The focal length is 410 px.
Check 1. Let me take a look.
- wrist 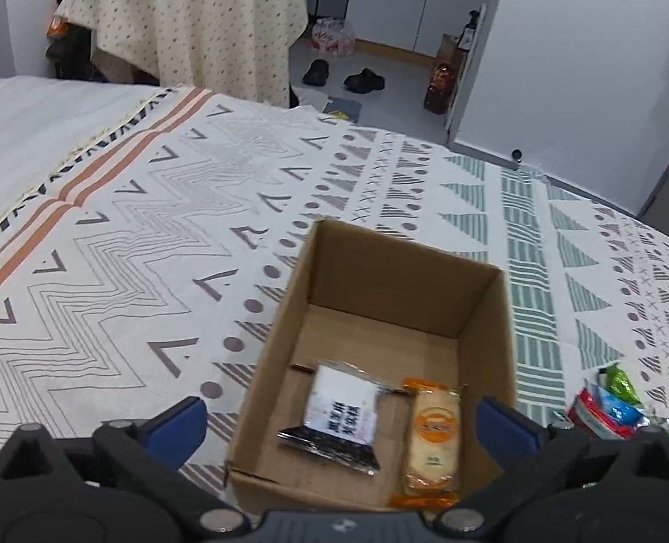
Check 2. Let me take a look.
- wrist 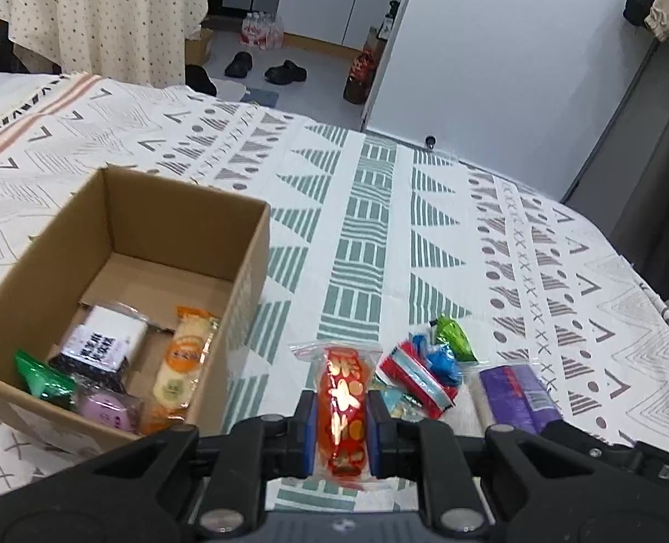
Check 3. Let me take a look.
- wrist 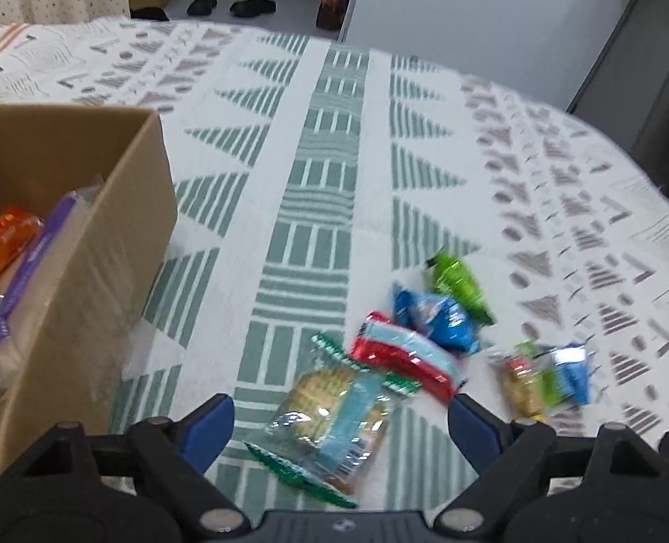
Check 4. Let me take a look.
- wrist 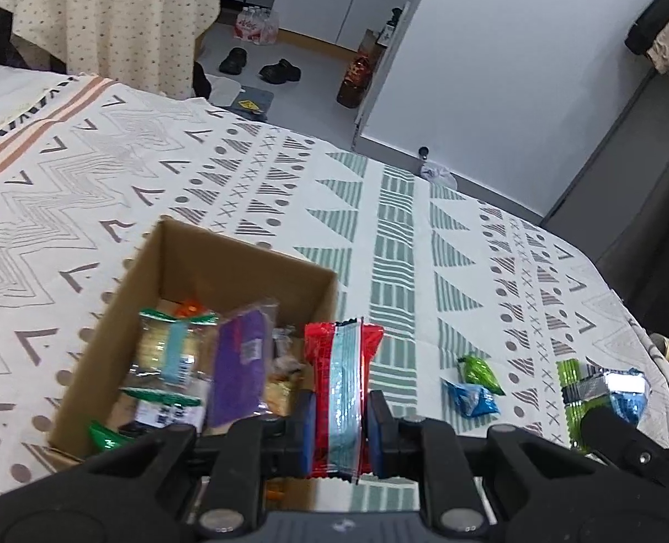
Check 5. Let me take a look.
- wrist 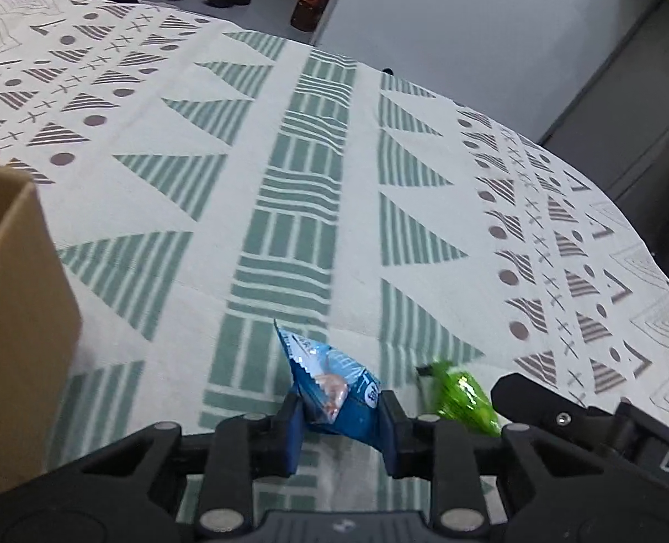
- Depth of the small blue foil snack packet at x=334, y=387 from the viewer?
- 133 mm
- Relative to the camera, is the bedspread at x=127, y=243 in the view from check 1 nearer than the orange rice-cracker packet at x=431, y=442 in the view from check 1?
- no
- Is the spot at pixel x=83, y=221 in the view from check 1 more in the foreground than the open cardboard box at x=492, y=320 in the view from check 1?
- no
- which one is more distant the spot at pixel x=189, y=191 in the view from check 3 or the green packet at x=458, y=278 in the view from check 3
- the spot at pixel x=189, y=191 in the view from check 3
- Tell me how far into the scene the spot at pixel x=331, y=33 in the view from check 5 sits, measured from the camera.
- 1218 mm
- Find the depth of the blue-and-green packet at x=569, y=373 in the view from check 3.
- 221 mm
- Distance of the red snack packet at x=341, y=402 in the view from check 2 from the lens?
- 130 mm
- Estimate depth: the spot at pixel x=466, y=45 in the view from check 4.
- 1267 mm
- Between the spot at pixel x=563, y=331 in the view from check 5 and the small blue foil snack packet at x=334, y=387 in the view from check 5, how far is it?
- 232 mm
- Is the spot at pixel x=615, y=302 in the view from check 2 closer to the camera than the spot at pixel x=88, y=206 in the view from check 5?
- no
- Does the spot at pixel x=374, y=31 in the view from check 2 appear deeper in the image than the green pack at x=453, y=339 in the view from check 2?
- yes
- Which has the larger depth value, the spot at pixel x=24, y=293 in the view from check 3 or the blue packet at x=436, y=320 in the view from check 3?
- the blue packet at x=436, y=320 in the view from check 3
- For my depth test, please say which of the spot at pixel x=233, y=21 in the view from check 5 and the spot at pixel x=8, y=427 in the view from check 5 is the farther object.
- the spot at pixel x=233, y=21 in the view from check 5
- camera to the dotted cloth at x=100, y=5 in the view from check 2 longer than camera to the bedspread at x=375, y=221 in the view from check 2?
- yes
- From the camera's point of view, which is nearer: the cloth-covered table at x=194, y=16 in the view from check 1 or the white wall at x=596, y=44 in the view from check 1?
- the cloth-covered table
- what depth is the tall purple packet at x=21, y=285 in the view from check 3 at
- 141 mm
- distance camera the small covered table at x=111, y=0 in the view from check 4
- 599 mm
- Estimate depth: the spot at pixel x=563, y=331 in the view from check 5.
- 282 mm
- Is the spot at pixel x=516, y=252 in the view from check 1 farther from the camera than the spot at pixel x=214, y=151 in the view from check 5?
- yes
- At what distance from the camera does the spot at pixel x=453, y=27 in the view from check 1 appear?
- 2182 mm
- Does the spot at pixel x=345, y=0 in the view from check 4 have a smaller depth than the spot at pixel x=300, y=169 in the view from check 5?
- no
